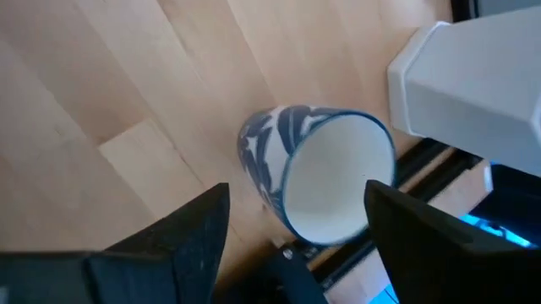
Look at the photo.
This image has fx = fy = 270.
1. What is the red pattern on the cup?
The pattern is blue, not red.
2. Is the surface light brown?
Yes, it is.
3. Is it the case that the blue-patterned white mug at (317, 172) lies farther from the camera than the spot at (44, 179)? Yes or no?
no
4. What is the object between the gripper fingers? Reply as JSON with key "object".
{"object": "cup"}
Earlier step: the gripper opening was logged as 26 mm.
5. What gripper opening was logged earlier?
The logged gripper opening was 26 mm.
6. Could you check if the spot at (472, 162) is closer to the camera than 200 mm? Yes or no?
no
